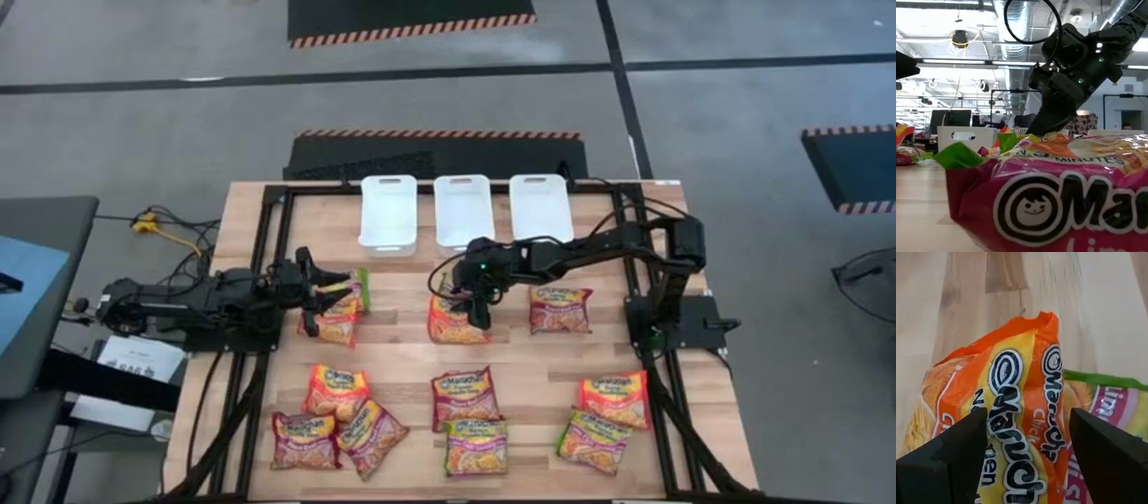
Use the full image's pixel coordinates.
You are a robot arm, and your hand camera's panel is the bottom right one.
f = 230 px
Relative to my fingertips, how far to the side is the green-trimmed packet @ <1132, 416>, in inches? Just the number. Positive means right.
2.2
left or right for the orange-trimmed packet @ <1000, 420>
left
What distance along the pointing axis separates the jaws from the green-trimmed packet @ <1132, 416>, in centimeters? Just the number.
1.0
